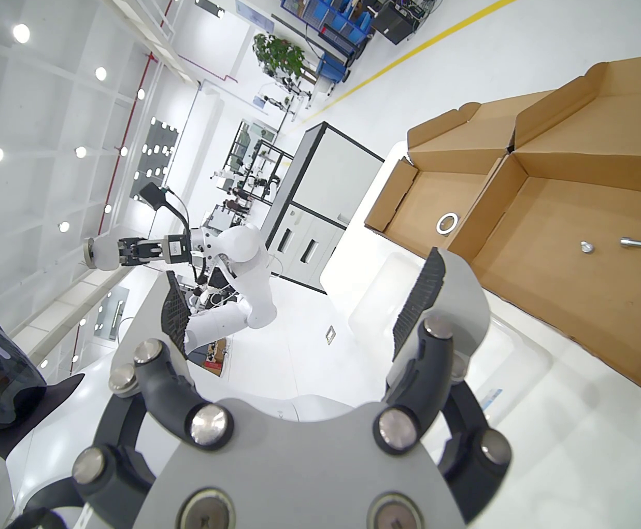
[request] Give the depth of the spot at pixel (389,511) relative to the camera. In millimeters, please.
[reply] about 46 millimeters
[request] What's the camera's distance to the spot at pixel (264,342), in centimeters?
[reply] about 400.2 centimeters
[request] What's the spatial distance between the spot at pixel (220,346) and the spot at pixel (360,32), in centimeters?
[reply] about 674.5 centimeters
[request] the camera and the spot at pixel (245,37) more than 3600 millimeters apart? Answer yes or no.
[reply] yes
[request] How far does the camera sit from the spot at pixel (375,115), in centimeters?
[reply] about 310.6 centimeters
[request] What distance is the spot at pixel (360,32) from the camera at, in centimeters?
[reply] about 444.2 centimeters
